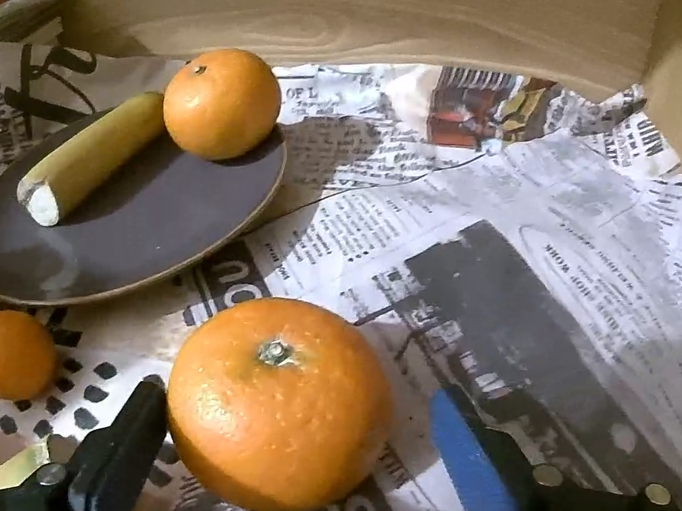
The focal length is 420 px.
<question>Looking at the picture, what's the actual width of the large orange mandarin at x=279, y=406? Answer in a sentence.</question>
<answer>The large orange mandarin at x=279, y=406 is approximately 5.7 cm in width.</answer>
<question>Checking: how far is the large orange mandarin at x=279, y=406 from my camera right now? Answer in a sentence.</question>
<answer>Measured from the camera, the large orange mandarin at x=279, y=406 is 9.4 cm away.</answer>
